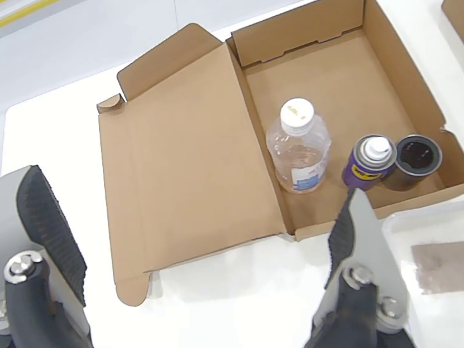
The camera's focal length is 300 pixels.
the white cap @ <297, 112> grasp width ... 3.0 cm.
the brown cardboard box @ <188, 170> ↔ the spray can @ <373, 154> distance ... 24.3 cm.
